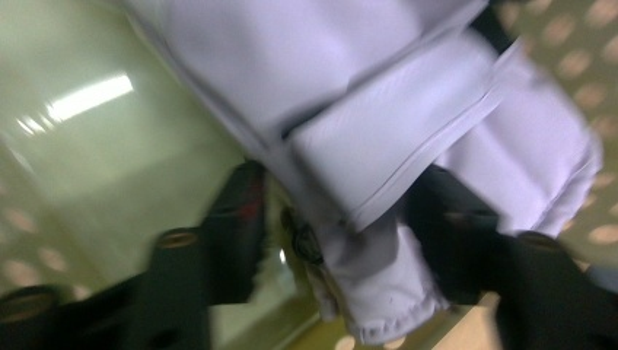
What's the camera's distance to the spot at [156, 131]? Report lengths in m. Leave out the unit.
0.123
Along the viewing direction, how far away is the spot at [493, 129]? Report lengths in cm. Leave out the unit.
10.2
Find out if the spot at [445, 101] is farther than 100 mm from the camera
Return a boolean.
false
